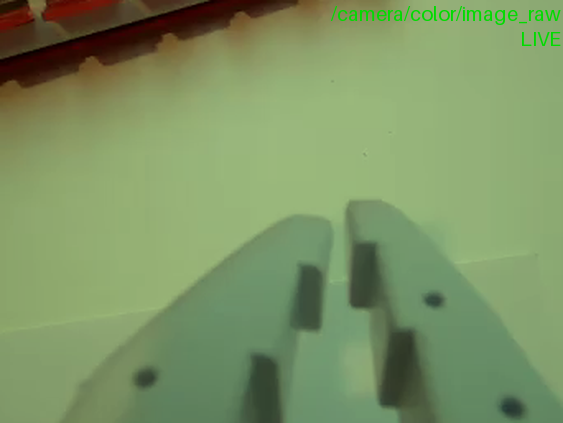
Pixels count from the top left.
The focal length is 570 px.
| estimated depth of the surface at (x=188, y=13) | 22.8 centimetres. |
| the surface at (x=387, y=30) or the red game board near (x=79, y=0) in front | The red game board near (x=79, y=0). |
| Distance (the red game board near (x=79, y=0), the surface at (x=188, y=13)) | 4.3 centimetres. |
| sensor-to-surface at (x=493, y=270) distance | 21.9 centimetres. |
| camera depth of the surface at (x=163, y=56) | 23.1 centimetres. |
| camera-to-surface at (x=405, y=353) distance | 7.7 centimetres. |
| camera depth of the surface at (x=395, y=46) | 24.0 centimetres. |
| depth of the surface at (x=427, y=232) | 22.1 centimetres. |
